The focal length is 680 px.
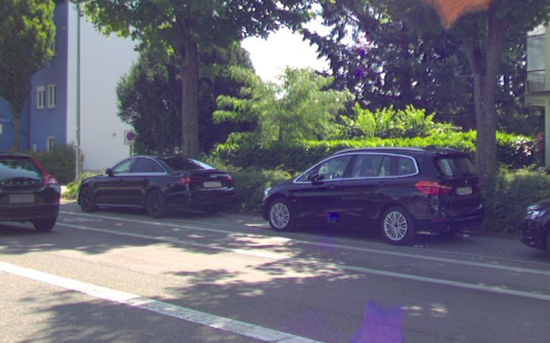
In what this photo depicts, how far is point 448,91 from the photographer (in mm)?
34375

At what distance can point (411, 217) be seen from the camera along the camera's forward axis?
11082 millimetres

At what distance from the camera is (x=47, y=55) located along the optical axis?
111 ft

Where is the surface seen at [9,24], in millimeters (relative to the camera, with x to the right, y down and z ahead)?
(-12078, -6610, 32347)

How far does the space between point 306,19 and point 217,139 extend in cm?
727

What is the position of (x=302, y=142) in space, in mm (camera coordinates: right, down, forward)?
(956, -974, 22844)

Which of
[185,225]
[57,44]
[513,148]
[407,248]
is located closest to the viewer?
[407,248]

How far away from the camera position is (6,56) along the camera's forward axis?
3275cm

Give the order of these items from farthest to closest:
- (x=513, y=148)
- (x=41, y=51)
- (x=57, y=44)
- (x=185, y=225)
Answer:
(x=57, y=44), (x=41, y=51), (x=513, y=148), (x=185, y=225)

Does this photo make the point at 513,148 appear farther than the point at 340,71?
No

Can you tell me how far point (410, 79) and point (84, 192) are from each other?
26878 millimetres

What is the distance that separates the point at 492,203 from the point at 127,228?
7179mm

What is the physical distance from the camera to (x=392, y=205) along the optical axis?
11.6 m

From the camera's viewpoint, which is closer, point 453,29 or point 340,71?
point 453,29

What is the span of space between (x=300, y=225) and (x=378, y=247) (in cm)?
220

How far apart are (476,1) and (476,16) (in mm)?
304

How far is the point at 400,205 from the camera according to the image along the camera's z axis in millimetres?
11436

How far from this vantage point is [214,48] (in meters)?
23.4

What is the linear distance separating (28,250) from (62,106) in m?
27.7

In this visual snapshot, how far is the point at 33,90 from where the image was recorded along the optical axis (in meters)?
38.6

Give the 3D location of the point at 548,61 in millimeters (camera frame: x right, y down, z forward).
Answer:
(8491, -3317, 20415)

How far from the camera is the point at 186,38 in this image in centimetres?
1998

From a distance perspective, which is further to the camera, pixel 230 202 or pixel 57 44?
pixel 57 44
